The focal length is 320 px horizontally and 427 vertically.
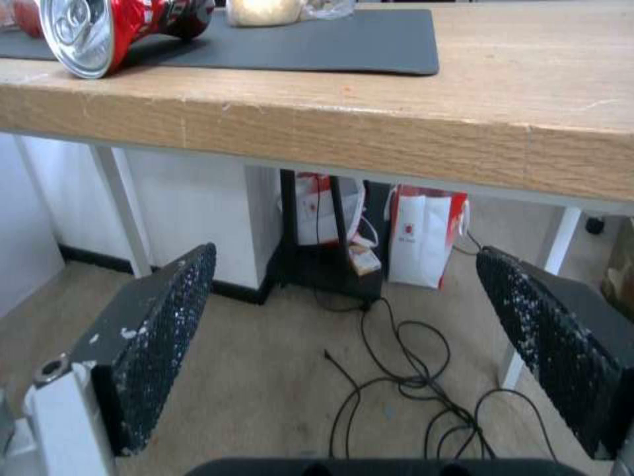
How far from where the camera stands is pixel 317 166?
14.8 centimetres

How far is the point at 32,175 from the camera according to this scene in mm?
1160

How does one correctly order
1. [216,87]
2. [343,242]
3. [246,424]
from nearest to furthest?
[216,87]
[246,424]
[343,242]

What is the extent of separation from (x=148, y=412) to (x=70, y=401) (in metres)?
0.020

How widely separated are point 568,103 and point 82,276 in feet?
5.056

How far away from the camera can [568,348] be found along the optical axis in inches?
3.09

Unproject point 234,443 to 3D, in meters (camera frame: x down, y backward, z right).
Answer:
(0.383, -0.801, -0.219)

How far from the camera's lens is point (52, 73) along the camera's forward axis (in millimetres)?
198

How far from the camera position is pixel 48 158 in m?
1.132

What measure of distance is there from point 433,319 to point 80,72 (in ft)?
3.554

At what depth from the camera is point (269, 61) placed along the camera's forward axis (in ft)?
0.666

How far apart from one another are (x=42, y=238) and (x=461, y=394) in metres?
1.532

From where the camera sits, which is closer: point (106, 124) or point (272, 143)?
point (272, 143)

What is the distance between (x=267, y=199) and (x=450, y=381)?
719 millimetres

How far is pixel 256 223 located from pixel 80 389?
3.296ft

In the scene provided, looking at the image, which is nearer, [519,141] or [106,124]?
[519,141]

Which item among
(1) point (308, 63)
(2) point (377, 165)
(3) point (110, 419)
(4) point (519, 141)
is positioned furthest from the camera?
(1) point (308, 63)

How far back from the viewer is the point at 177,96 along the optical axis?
0.154 meters

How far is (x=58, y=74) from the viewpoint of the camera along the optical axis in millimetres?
194

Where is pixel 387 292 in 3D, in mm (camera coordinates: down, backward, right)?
(143, -1177, 241)

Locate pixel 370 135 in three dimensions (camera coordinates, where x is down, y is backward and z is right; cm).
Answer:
(-3.2, -13.1, 2.0)

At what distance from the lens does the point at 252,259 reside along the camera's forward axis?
3.500 feet
